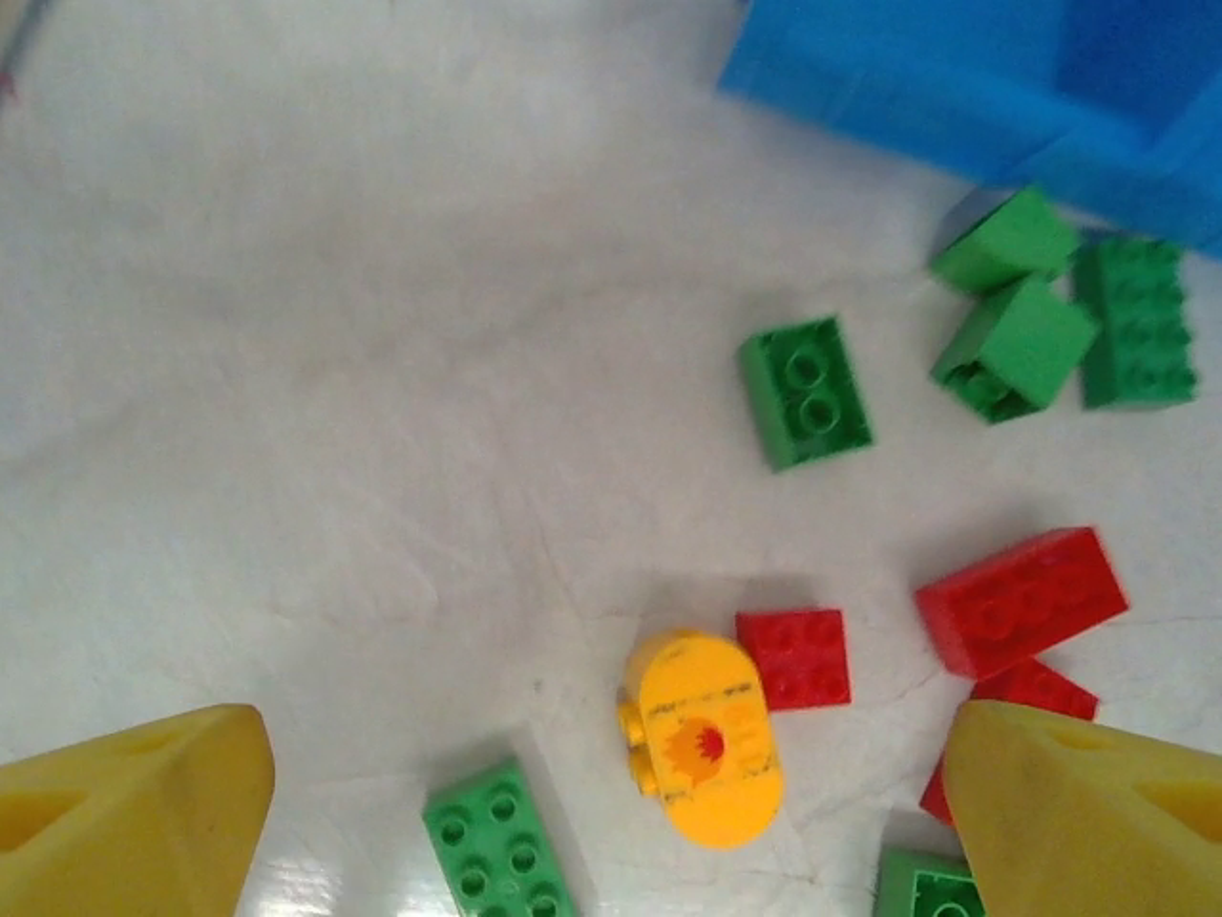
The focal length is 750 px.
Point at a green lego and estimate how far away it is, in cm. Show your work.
Position in the image: (485, 830)
Endpoints: (446, 874), (545, 835)
Size in the image = sqrt((545 - 446)**2 + (874 - 835)**2) = 106 px
Real size ~ 3.2 cm
Distance from the camera = focal length * real size / size in the image = 750 * 3.2 / 106 = 22.6 cm
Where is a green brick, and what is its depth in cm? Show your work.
Position in the image: (1016, 352)
Endpoints: (972, 410), (1056, 296)
Size in the image = sqrt((1056 - 972)**2 + (410 - 296)**2) = 142 px
Real size ~ 4.8 cm
Distance from the camera = focal length * real size / size in the image = 750 * 4.8 / 142 = 25.4 cm
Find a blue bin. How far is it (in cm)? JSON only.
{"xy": [1024, 65], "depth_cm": 30.5}
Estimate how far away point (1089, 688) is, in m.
0.276
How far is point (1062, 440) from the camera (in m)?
0.288
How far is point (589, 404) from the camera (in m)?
0.267
